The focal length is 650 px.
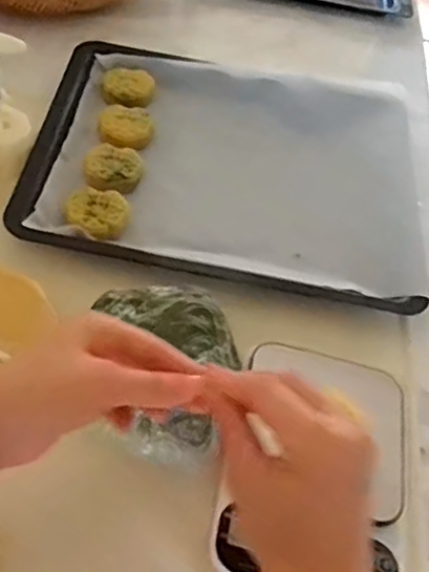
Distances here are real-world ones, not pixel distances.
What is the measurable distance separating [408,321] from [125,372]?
1.098 ft

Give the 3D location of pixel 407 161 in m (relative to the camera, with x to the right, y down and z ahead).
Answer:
(0.203, -0.133, 0.695)

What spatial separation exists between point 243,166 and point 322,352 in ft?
0.759

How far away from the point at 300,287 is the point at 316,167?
0.504ft

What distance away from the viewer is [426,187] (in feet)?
2.327

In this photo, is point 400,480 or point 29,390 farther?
point 400,480

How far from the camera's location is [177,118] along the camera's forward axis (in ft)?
2.347

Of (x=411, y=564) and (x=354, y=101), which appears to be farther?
(x=354, y=101)

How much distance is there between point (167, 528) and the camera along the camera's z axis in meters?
0.473

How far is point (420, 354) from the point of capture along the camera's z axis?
598 mm

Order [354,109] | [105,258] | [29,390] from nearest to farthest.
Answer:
[29,390], [105,258], [354,109]

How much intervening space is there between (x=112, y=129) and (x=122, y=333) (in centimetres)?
35.2

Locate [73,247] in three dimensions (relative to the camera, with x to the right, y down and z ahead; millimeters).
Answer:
(-130, -36, 589)

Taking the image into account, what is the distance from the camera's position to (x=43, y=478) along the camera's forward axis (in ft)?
1.503

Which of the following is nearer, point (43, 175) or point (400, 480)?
point (400, 480)

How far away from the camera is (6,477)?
447 mm

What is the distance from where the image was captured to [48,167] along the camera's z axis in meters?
0.633

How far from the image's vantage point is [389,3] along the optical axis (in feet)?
3.124

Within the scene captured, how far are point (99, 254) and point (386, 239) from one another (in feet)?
0.906

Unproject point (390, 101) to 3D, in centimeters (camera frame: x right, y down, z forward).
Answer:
(20.3, -21.4, 75.4)

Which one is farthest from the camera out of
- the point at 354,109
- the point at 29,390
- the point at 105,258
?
the point at 354,109

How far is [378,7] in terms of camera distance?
0.937 metres

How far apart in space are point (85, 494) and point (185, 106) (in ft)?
1.447
